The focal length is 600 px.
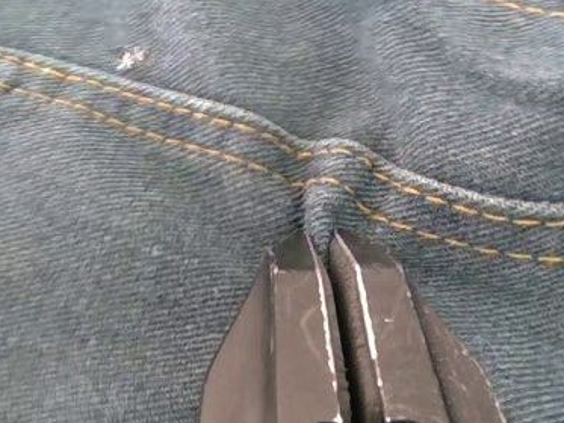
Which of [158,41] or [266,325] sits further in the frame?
[158,41]

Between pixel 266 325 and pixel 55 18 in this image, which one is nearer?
pixel 266 325

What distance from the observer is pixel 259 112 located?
4.15 inches

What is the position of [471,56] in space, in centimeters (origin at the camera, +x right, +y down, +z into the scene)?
(3.3, -2.7, 10.5)

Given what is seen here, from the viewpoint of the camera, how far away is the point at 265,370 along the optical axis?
0.214 ft

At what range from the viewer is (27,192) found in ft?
0.33

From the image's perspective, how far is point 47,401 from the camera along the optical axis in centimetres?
8.8

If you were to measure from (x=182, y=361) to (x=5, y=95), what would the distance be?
0.06 m

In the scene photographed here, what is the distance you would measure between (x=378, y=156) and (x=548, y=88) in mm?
29

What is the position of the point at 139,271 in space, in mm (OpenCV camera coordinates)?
(-23, 10, 97)

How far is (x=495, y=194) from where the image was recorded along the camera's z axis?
96 millimetres

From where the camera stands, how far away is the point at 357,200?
0.10 m

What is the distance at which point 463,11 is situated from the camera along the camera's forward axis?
110 mm

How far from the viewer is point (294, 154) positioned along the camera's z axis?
10.4cm

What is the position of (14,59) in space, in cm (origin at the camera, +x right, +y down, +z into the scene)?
(-5.0, -2.8, 11.0)

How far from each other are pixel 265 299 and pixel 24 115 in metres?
0.06

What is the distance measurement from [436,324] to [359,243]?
0.63 inches

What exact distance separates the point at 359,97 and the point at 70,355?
0.215 feet

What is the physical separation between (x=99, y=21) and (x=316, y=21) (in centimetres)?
4.2

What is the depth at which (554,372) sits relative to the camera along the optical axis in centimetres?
8.7
